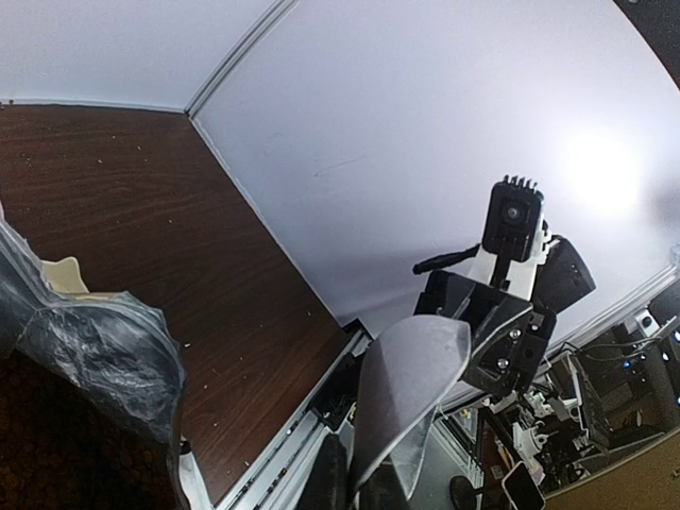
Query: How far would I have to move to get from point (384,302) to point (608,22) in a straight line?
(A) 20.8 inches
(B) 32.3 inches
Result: (B) 32.3 inches
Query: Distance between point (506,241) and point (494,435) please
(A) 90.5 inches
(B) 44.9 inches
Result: (B) 44.9 inches
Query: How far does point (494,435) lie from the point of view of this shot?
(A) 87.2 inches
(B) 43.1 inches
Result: (B) 43.1 inches
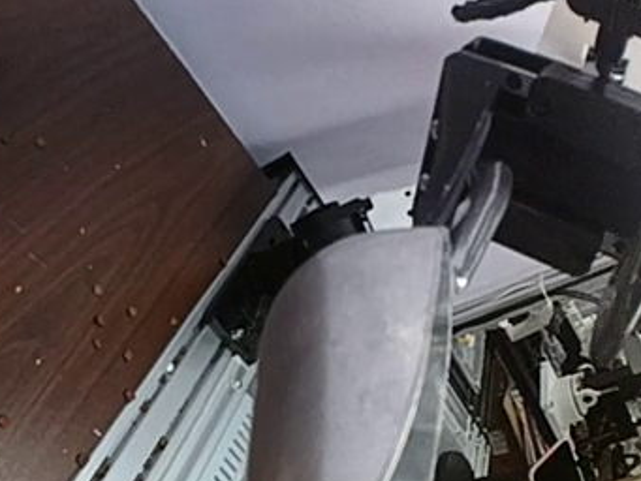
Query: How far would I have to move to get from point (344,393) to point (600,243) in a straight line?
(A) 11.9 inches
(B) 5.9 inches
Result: (B) 5.9 inches
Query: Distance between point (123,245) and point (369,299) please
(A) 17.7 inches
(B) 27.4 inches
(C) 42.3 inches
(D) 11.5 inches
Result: (A) 17.7 inches
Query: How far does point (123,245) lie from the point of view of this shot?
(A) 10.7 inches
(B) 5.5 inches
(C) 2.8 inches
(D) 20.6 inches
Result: (D) 20.6 inches
